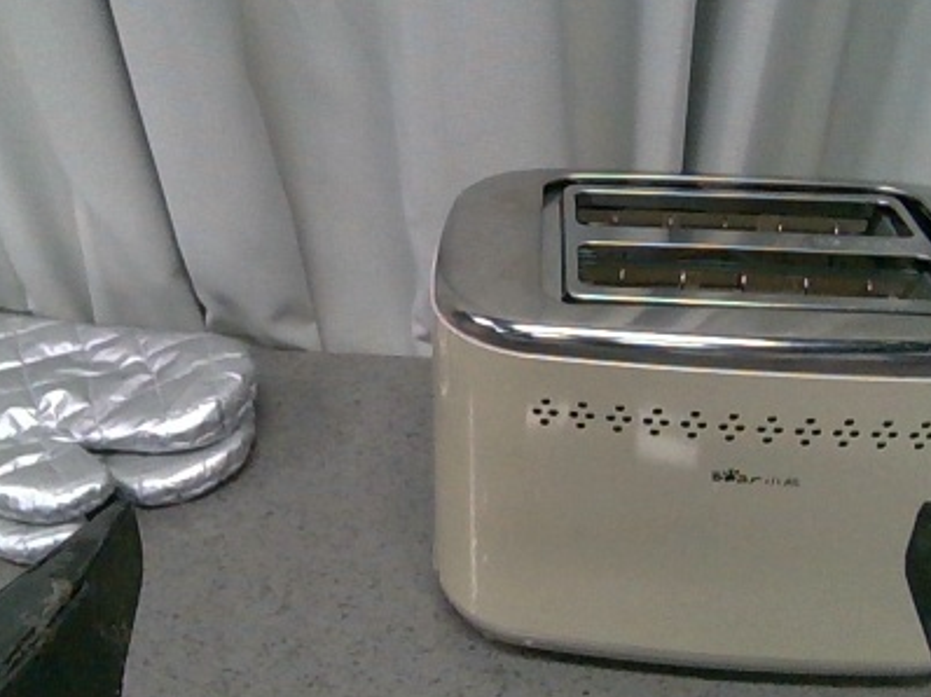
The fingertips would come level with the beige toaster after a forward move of 19 cm.
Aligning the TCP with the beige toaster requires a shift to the right.
